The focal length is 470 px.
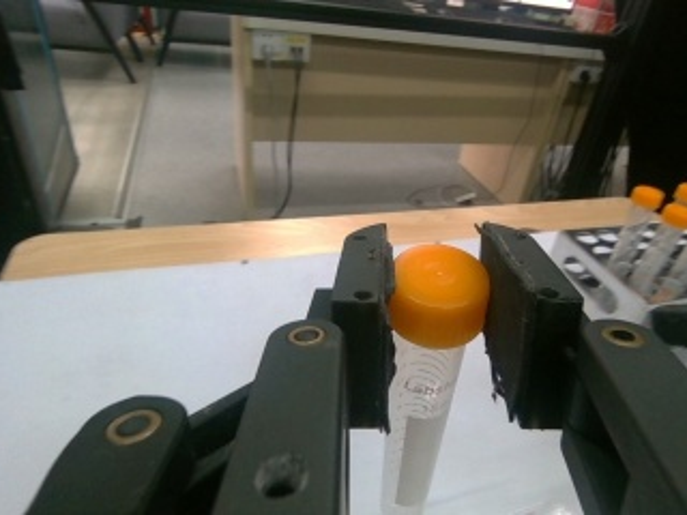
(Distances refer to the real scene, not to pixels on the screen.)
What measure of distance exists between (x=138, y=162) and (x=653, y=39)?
2038mm

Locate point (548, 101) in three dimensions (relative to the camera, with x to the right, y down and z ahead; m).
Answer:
(0.777, -0.591, 1.696)

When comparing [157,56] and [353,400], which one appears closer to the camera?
[353,400]

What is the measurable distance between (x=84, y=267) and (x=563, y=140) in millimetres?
1805

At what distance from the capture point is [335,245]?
0.51 metres

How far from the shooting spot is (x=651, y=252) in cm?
34.3

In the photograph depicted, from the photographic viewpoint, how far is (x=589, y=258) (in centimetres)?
36.4

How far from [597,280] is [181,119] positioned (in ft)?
8.83

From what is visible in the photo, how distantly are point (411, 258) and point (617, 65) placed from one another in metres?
1.58

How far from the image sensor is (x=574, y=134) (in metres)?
1.76

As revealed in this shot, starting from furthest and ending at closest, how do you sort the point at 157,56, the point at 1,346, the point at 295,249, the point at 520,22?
the point at 157,56, the point at 520,22, the point at 295,249, the point at 1,346

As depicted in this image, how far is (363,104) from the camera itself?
157.5cm

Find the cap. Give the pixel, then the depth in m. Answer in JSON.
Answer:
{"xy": [439, 295], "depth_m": 0.093}

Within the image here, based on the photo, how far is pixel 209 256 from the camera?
0.47 meters

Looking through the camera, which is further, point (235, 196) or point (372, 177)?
point (372, 177)

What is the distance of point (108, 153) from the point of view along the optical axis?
2.22 metres

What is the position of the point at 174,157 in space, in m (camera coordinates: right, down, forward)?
(-0.780, -0.467, 2.251)

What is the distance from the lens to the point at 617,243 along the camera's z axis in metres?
0.37
